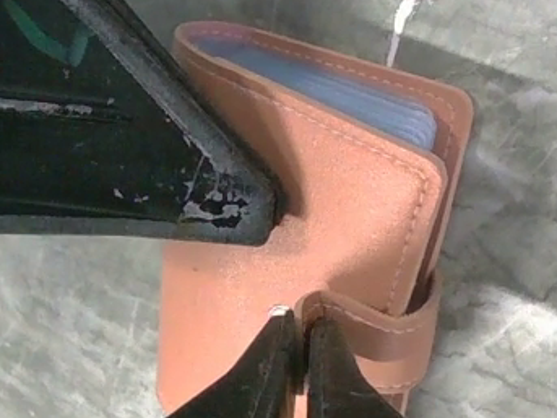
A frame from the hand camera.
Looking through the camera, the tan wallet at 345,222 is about 14 cm away.
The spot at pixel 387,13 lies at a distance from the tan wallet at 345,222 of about 5 cm.
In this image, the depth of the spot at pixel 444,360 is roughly 17 cm.
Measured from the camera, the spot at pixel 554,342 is 15 cm away.
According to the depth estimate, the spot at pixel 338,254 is 15 cm from the camera.
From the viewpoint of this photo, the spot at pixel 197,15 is 18 cm away.
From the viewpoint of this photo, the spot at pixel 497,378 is 17 cm away.
